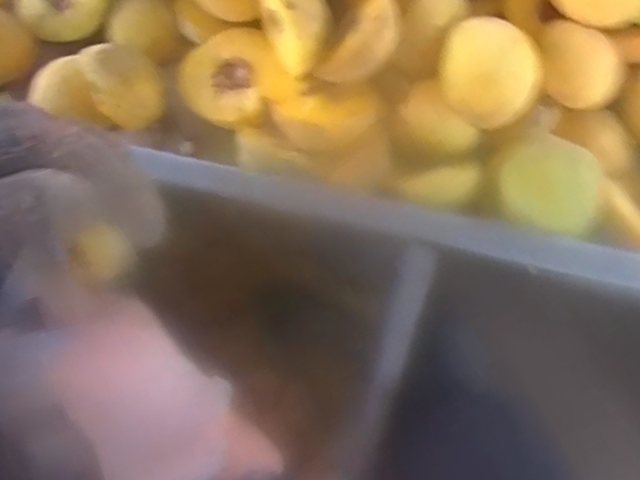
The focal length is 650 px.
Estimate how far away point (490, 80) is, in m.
0.401
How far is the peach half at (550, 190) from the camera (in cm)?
42.0
